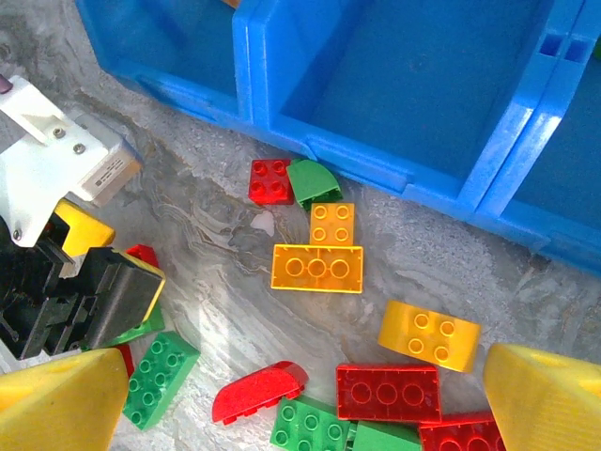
1. To correct an aim that landed on the green brick at (165, 365) when the red lego at (259, 389) was the target, which way in the image should it move, left or right? Return JSON.
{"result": "right"}
2. If the column index for the red lego at (259, 389) were accidentally copied from the green brick at (165, 365), would it be too large or too small, with columns numbered left to right? Return JSON.
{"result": "too small"}
